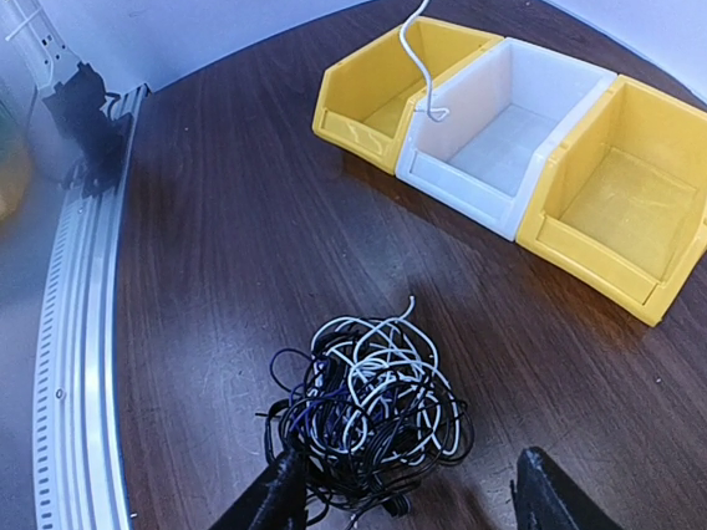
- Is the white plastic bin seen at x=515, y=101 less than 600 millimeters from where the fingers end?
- yes
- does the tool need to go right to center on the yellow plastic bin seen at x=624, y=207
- yes
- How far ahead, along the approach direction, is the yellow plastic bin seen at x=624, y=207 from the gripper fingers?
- about 0.255 meters
